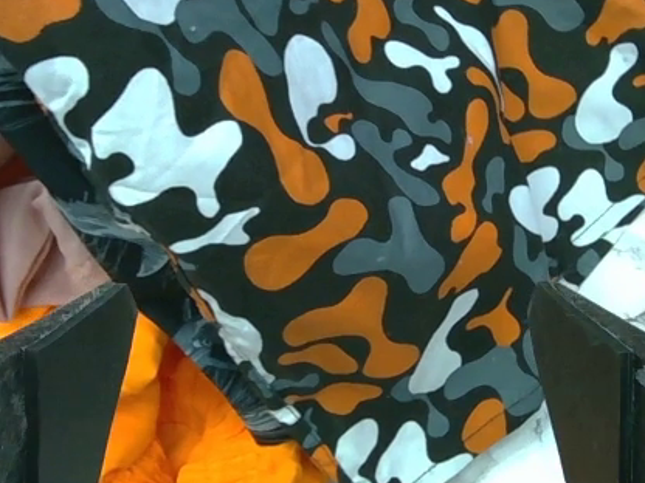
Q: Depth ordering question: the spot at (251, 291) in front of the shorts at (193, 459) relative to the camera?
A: yes
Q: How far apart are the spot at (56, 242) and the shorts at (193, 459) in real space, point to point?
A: 12.6 centimeters
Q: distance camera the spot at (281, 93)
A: 24.0 centimeters
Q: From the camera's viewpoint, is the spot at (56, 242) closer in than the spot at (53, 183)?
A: no
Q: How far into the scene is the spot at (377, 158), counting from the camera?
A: 27.4 centimeters
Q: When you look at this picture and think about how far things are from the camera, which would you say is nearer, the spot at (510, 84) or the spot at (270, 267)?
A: the spot at (270, 267)
